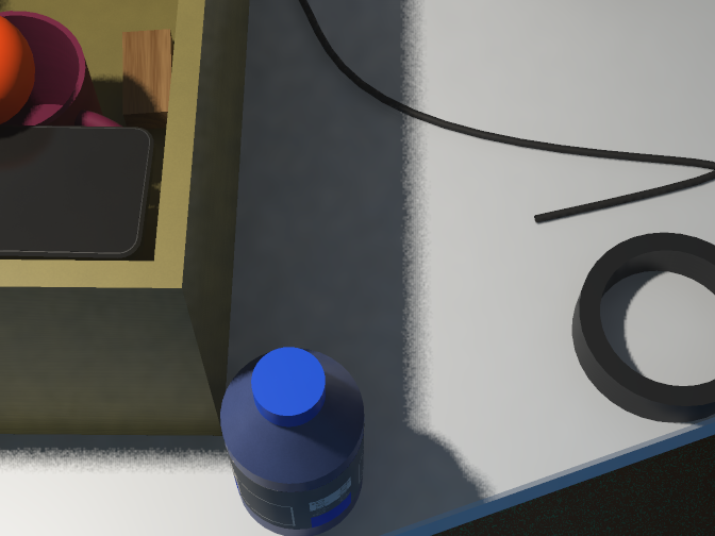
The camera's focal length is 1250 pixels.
Checking: how far is the block near (147,77) from my camera right now?
(1) 42.4in
(2) 18.2in
(3) 27.8in
(4) 12.0in
(3)
Which object, the point at (662,247) or the bottle near (295,440), has more distance to the camera?
(1) the point at (662,247)
(2) the bottle near (295,440)
(1)
Along the viewing direction, how far away is the point at (122,206)?
(1) 22.8in
(2) 47.1in
(1)
